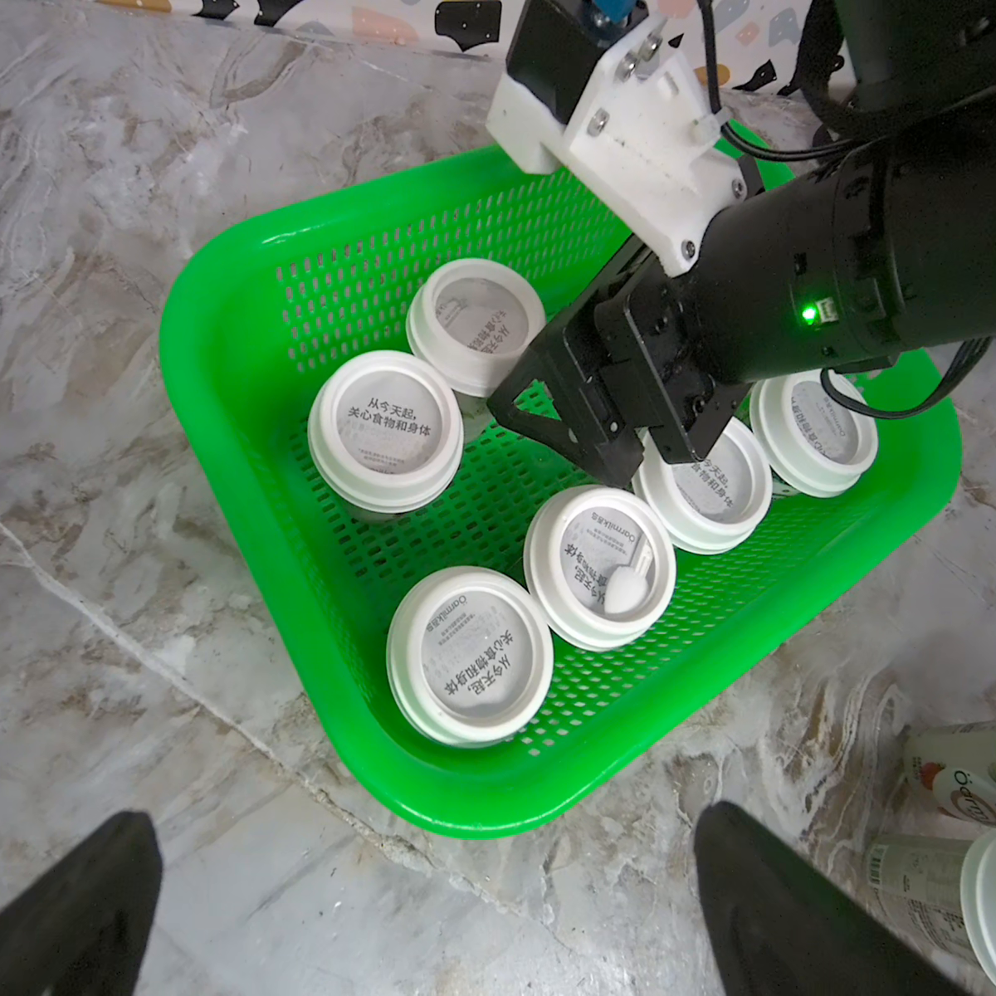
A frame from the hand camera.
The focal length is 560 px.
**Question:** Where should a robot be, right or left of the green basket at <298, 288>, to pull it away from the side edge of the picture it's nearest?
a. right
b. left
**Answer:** a

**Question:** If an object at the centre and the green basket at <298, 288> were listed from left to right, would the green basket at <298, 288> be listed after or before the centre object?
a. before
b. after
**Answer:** a

